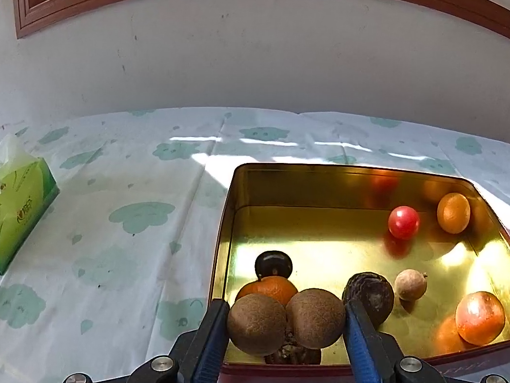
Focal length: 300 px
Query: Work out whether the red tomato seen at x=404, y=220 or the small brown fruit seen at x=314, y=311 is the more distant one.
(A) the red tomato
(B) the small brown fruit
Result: A
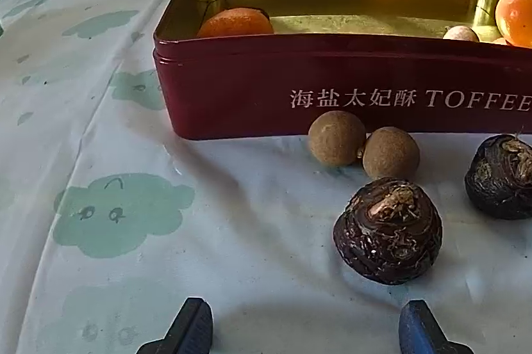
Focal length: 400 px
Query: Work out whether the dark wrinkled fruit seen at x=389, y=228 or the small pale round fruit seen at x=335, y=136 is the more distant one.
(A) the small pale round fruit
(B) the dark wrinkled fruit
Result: A
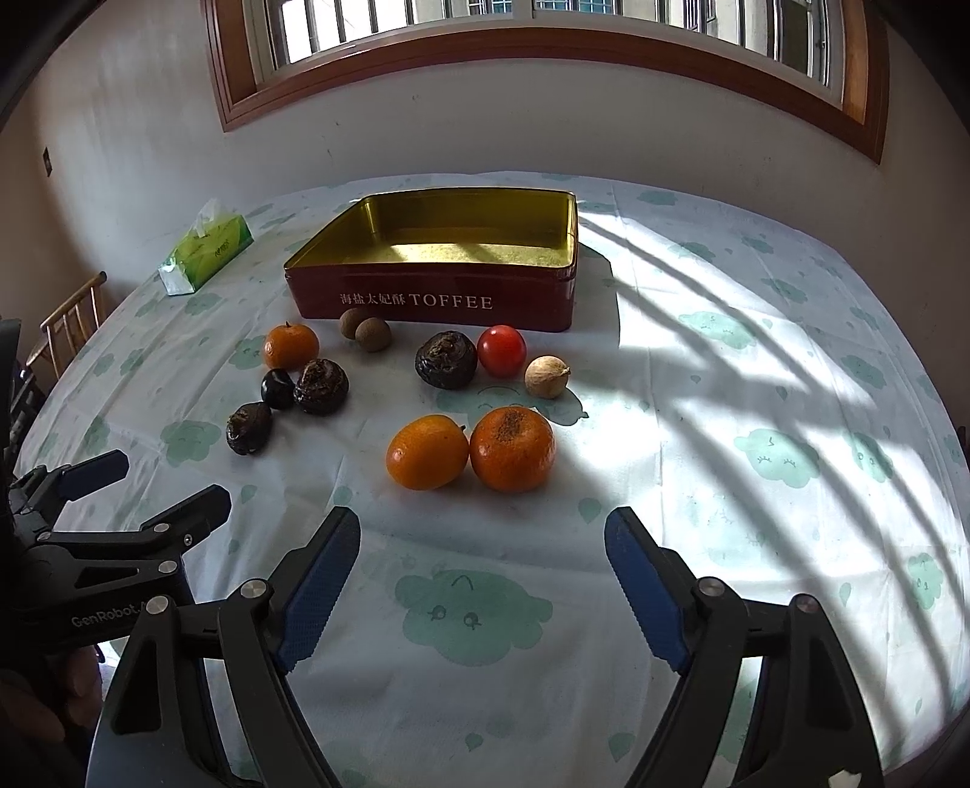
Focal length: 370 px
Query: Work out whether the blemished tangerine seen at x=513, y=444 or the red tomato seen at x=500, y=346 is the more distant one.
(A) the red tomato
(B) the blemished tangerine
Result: A
